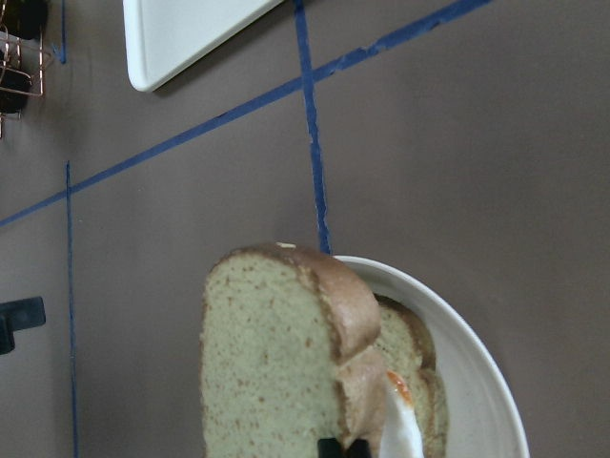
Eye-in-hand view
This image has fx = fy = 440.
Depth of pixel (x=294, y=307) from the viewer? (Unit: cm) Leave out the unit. 15.8
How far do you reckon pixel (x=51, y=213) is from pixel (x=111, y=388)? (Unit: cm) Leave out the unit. 26.4
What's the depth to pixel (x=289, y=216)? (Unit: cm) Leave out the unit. 32.7
